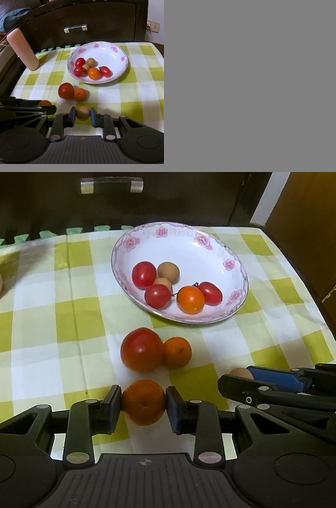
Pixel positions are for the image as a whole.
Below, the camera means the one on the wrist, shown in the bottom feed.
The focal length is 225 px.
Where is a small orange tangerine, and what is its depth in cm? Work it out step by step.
Location: (144, 402)
Edge pixels: (131, 384), (159, 419)
Apparent size = √((159 - 131)² + (419 - 384)²) = 45 px
Real size ≈ 3.0 cm
Depth = focal length × real size / apparent size = 225 × 3.0 / 45 = 15.0 cm
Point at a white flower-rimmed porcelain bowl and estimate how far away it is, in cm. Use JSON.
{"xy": [205, 236], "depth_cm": 31.1}
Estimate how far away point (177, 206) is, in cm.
32.8
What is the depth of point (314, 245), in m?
0.585
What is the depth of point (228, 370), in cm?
24.7
